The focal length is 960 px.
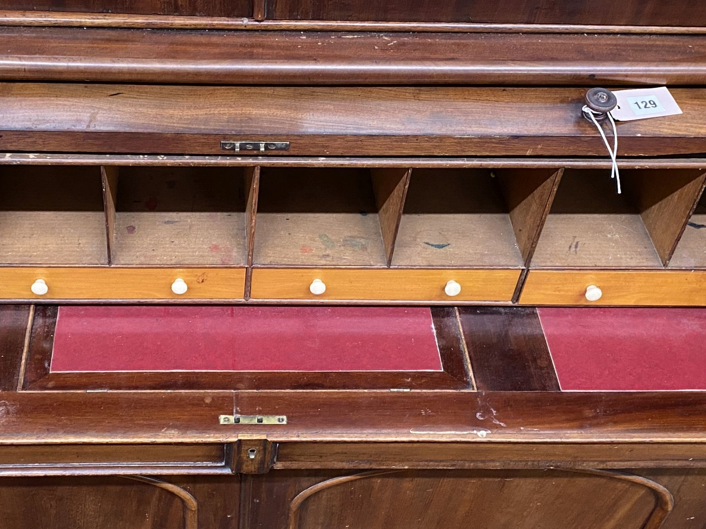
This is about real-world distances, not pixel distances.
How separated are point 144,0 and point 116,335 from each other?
1.39ft

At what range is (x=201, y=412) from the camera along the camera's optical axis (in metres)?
1.16

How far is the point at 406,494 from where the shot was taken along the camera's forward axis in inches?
52.4

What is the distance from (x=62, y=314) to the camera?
1245 mm

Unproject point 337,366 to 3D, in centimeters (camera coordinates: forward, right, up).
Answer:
(124, -2, -13)

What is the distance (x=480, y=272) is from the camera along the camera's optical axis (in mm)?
1276

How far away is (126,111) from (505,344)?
58 centimetres

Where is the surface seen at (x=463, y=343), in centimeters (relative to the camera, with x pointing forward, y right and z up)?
(129, 14, -11)

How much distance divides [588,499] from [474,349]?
0.29 meters

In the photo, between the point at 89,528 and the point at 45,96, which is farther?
the point at 89,528

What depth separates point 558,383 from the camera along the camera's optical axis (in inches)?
49.6

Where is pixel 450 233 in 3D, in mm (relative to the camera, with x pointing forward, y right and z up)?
(1307, 128, 40)

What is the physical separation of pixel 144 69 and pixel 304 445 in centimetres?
49

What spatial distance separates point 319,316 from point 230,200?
0.20m

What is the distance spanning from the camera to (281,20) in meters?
1.11

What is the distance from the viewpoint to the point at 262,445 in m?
1.17

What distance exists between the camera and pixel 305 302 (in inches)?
50.7

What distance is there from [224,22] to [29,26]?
0.72 ft

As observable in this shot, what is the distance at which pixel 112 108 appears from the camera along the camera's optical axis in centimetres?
108

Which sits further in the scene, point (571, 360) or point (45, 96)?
point (571, 360)

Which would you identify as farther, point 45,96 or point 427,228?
point 427,228
